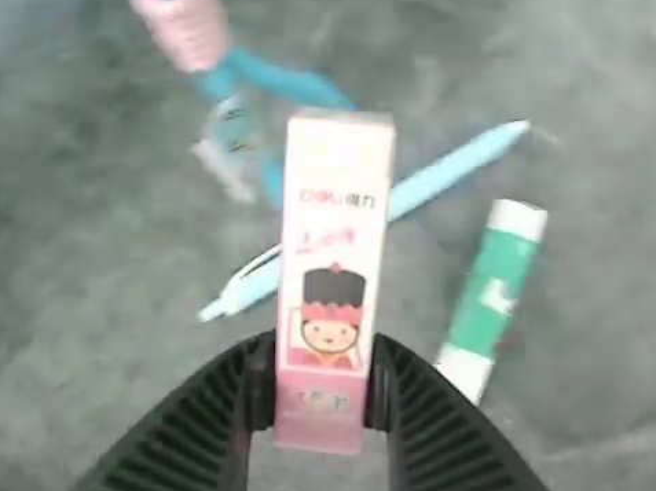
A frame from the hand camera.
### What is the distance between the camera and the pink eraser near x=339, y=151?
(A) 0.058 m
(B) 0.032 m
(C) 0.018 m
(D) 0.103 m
(D)

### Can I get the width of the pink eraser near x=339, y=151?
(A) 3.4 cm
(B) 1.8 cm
(B)

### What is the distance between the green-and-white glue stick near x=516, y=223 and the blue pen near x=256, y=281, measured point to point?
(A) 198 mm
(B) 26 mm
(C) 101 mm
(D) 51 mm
(C)

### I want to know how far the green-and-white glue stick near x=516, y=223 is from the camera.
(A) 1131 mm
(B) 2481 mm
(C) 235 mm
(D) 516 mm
(C)

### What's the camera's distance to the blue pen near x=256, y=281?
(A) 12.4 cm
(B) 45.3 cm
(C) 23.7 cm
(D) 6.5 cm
(C)

